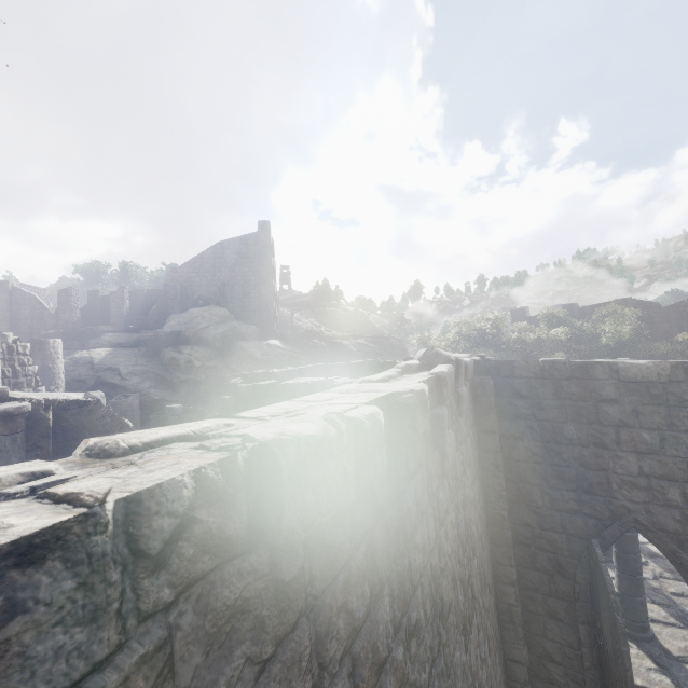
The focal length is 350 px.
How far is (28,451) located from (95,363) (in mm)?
21697

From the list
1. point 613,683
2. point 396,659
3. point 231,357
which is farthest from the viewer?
point 231,357

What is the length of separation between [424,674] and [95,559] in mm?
3115

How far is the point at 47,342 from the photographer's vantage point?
72.0 ft

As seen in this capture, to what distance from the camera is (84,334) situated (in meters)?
31.3

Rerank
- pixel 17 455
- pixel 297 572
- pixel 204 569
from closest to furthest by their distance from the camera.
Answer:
pixel 204 569
pixel 297 572
pixel 17 455

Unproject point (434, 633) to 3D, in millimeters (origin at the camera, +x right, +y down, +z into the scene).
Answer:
(787, 2531, 3012)

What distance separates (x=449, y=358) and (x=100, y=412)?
31.7ft

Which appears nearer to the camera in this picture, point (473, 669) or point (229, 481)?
point (229, 481)

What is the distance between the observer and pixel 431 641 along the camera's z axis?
2.94m

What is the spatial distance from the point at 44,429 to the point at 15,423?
726 mm

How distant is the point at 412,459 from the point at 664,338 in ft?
130

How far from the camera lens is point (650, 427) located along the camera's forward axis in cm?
588

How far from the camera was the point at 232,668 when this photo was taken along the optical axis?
1033 millimetres

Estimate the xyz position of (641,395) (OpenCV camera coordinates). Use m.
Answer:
(5.11, 0.89, 5.94)

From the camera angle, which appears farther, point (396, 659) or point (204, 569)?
point (396, 659)

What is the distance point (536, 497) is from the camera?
6.69 metres

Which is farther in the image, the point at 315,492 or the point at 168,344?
the point at 168,344

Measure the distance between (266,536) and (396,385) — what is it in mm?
1772

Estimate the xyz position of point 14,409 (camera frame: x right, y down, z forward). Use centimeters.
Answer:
(-707, 141, 740)

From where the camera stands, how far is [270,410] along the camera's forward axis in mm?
2010

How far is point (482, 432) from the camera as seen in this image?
267 inches

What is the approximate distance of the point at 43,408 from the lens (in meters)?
8.16
